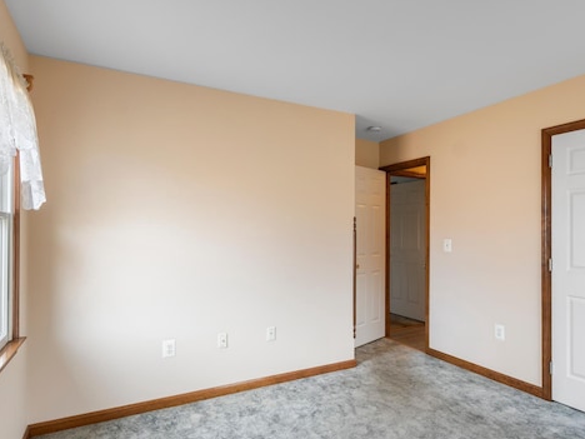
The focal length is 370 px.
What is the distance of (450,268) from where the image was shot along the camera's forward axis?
138 inches

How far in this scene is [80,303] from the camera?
2493mm

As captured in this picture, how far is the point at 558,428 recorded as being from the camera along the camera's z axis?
2.23 metres

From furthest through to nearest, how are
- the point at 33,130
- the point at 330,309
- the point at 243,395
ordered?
the point at 330,309, the point at 243,395, the point at 33,130

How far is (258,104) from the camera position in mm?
3088

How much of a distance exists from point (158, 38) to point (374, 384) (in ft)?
9.54

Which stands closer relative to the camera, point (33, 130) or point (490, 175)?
point (33, 130)

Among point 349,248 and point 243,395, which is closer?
point 243,395

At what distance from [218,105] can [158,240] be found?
3.69 ft

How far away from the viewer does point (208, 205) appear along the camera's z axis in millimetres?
2877

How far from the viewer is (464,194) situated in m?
3.40

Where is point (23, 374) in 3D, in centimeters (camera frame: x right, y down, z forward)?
(-157, 91, 225)

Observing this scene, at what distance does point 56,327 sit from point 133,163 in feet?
3.82

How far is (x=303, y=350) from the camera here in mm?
3211

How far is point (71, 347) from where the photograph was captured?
2.46 metres

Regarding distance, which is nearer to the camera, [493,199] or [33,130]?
[33,130]

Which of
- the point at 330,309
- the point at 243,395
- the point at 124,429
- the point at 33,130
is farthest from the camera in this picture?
the point at 330,309

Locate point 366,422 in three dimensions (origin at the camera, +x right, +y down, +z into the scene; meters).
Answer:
(0.50, 1.35, 2.39)

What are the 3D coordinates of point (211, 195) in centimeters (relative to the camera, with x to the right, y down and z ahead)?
(-61, -18, 289)

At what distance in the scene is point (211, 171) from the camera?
2.90 metres

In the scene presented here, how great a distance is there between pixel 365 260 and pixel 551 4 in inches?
110

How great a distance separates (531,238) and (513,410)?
1.29 metres

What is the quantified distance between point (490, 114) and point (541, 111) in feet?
1.47
